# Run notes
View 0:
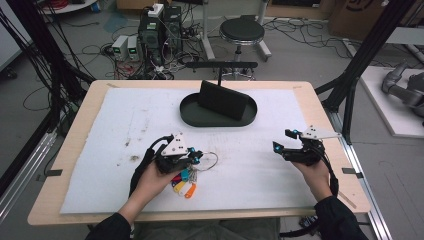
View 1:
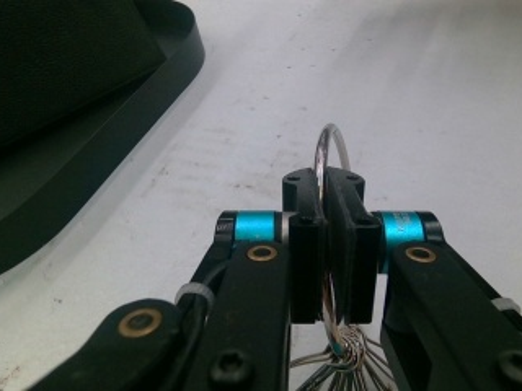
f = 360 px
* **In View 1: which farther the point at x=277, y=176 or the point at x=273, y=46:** point at x=273, y=46
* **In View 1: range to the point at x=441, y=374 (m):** 0.052
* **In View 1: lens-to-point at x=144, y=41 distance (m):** 0.296
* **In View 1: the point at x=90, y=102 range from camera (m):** 0.290
